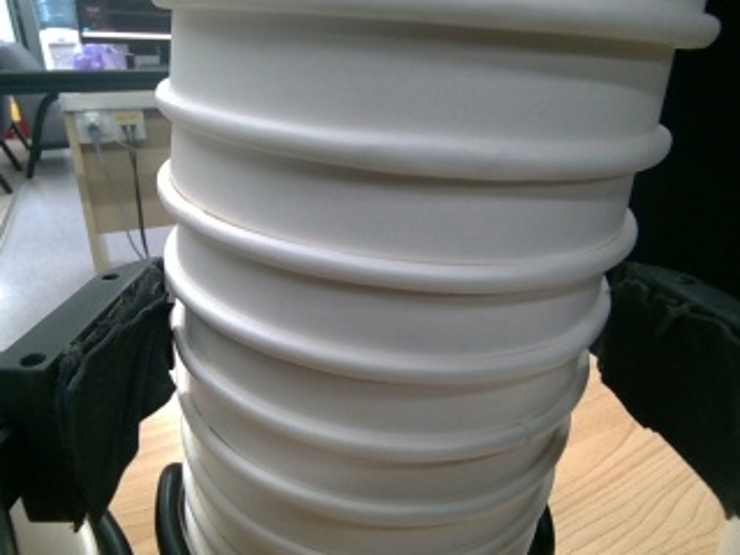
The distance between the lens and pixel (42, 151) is 308.2 centimeters.
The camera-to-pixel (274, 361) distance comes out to 6.5 centimeters.
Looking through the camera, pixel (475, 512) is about 7.4 centimeters away.
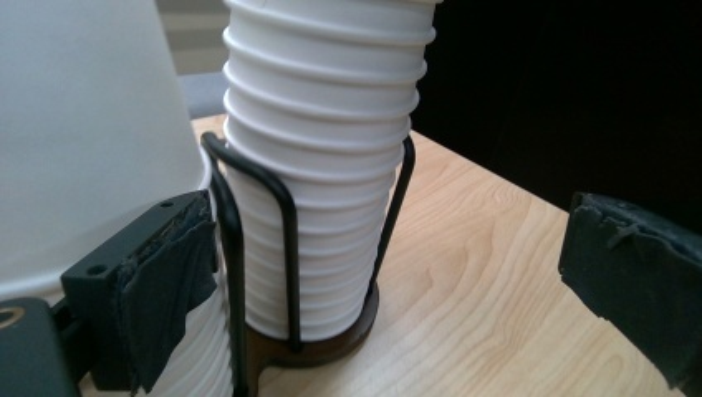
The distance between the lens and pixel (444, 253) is 31.1 centimeters.
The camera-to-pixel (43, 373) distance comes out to 4.6 centimeters.
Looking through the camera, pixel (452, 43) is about 107.5 centimeters away.
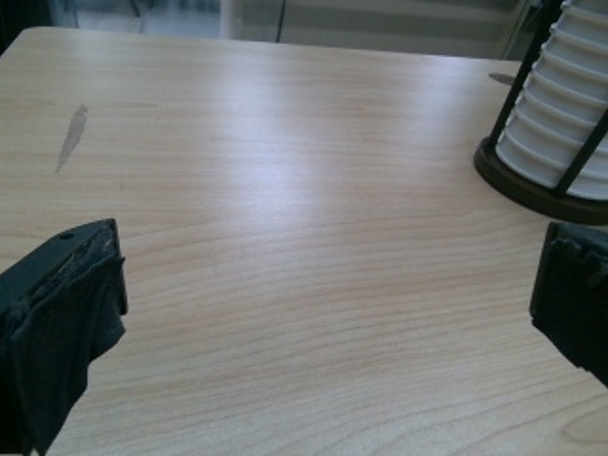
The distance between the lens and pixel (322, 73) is 43.5 centimeters.
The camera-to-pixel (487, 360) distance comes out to 17.4 centimeters.
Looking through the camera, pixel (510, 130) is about 28.9 centimeters away.
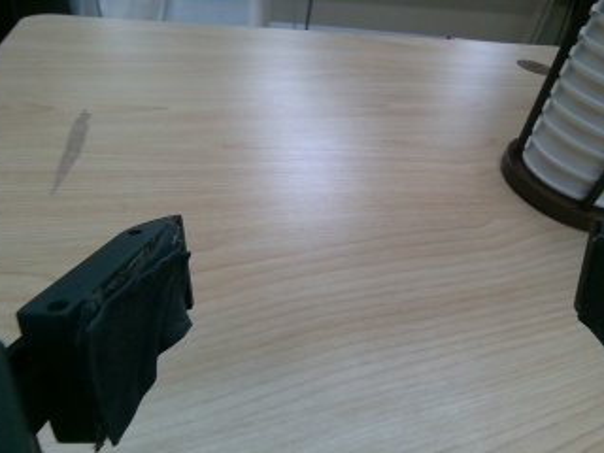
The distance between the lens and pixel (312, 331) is 17.5 centimeters.
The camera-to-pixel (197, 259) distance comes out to 20.0 centimeters.
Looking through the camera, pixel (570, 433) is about 14.8 centimeters away.
